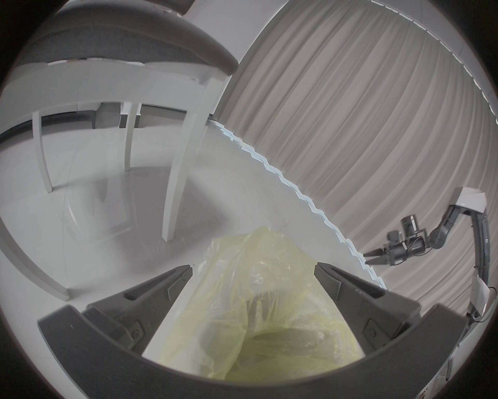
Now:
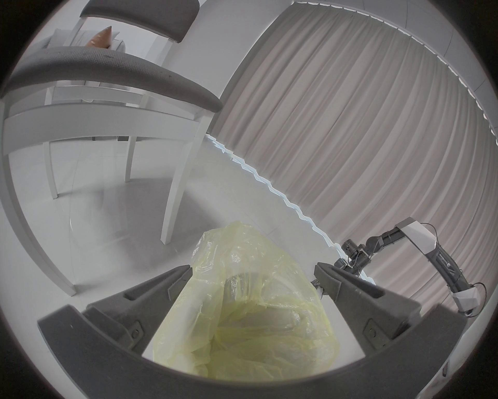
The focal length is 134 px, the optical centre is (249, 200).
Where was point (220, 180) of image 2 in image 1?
[228, 169]
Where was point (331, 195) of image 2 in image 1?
[346, 189]
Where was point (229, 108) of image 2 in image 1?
[237, 94]
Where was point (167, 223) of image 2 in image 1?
[168, 218]
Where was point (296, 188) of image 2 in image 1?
[309, 180]
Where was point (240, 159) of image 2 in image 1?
[249, 147]
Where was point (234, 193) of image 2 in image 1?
[244, 183]
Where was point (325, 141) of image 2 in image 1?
[341, 130]
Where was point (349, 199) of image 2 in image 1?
[364, 194]
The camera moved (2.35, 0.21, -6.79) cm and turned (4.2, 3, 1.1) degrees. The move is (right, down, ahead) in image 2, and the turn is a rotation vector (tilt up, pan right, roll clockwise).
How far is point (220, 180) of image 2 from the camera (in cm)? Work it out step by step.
Match in image 1: (228, 169)
Lens distortion: small
Without the rotation = (228, 169) rotated by (-4.2, -3, -1.1) degrees = (221, 179)
Disparity in x = 221 - 220 = 1 px, too small to triangulate
Estimated depth: about 96.7 cm
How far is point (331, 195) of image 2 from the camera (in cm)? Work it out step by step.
Match in image 1: (346, 189)
Lens distortion: too large to triangulate
Estimated depth: about 111.7 cm
